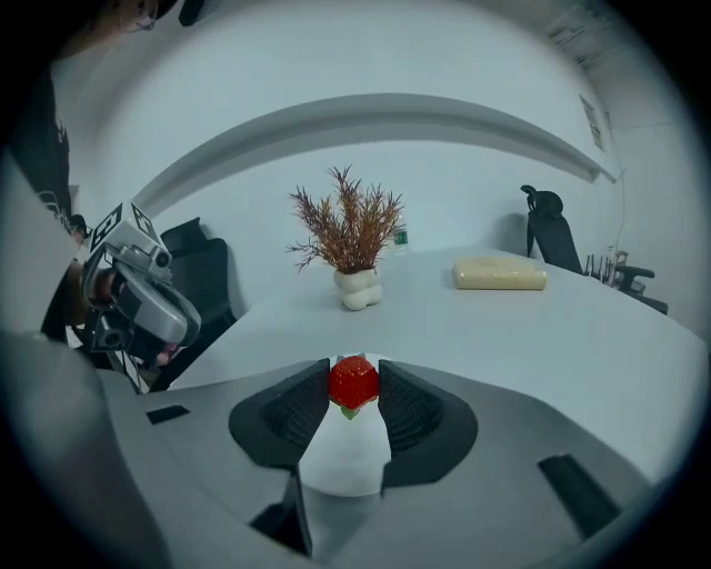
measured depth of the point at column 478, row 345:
18.9 cm
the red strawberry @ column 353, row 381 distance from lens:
9.0 cm
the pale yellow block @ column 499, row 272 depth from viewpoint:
31.1 cm
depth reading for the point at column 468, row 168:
67.4 cm
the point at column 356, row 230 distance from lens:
27.8 cm
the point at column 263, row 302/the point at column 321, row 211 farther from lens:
The point at column 263, row 302
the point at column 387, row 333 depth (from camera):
25.6 cm
